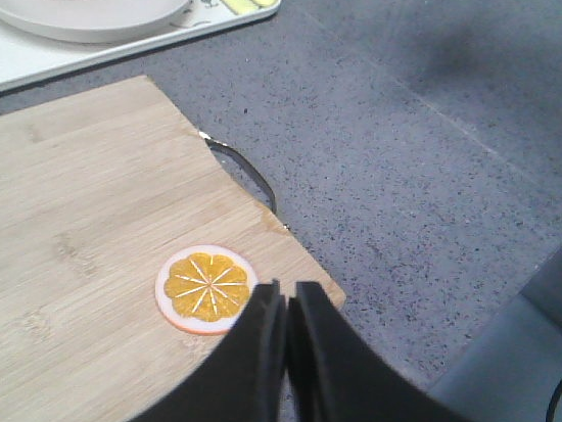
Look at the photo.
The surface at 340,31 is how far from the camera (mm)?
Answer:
around 522 millimeters
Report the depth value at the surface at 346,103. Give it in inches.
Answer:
around 17.6 inches
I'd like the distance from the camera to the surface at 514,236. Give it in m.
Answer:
around 0.377 meters
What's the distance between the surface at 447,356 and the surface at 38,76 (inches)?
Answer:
around 13.9 inches
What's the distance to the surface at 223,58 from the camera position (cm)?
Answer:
around 45.7 centimeters
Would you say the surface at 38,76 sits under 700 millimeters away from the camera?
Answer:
yes
